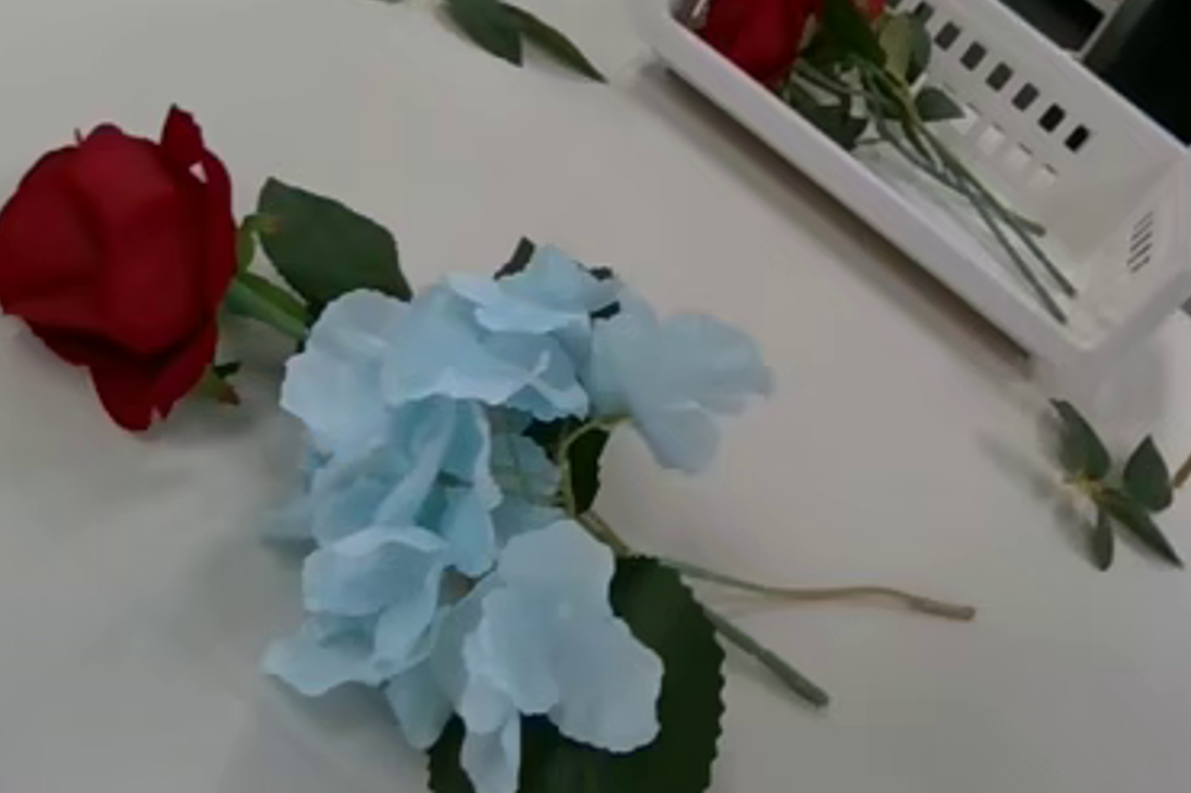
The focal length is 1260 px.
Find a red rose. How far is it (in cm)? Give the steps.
Pixel: (123, 255)
Opposite edges: (40, 158), (217, 335)
Apparent size = √((217 - 40)² + (335 - 158)²) = 250 px
Physical size ≈ 7.1 cm
Depth = focal length × physical size / apparent size = 1260 × 7.1 / 250 = 35.8 cm
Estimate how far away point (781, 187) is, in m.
0.760
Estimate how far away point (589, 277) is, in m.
0.399
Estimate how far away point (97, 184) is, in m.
0.357
